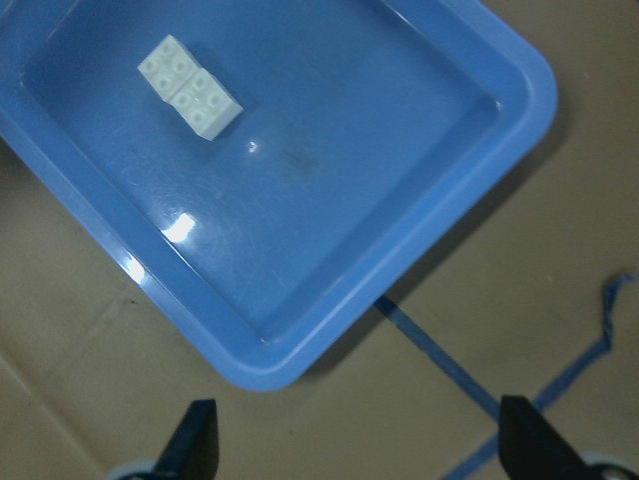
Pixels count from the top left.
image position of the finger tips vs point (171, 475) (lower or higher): Higher
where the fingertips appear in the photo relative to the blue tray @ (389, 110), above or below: Below
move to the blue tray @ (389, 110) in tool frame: Right 0.03 metres, up 0.13 metres and forward 0.15 metres
